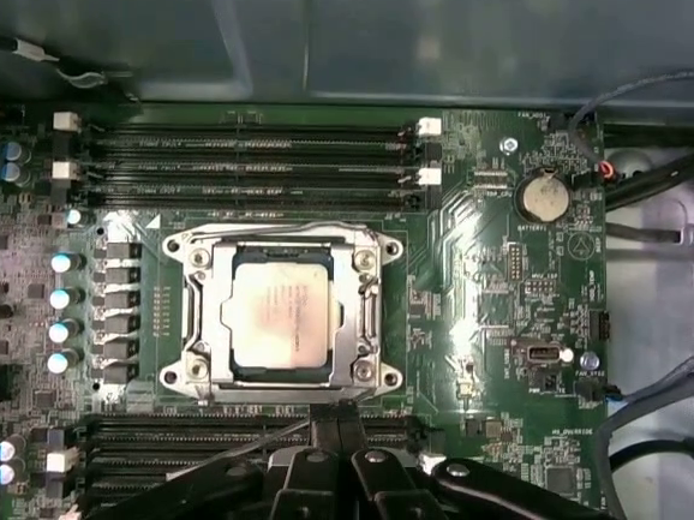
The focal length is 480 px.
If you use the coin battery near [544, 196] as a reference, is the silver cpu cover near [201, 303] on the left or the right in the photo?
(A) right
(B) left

(B) left

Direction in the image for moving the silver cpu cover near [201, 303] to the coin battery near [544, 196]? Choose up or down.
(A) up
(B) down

(A) up

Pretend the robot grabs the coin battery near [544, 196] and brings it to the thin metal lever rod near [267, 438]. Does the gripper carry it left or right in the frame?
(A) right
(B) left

(B) left

